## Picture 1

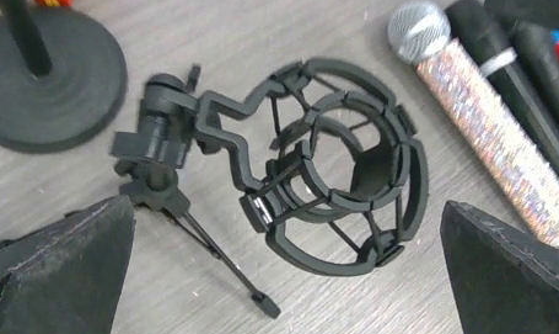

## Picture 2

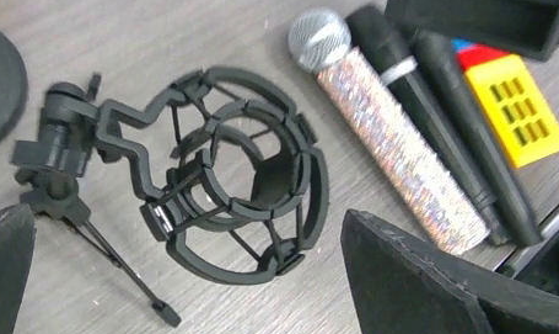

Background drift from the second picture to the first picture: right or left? Right.
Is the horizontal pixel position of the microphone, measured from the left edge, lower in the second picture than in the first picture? Yes.
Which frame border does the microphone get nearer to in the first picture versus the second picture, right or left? Right.
